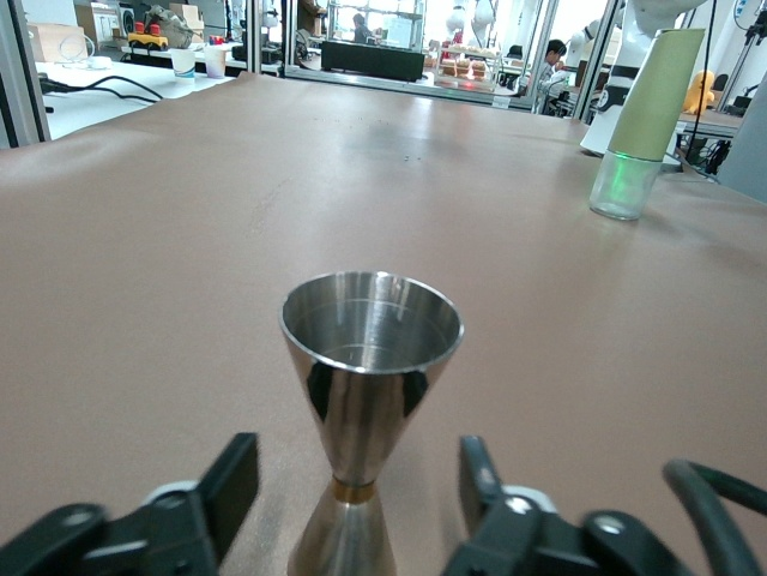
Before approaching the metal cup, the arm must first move 0.6 cm to the right and 5.1 cm up.
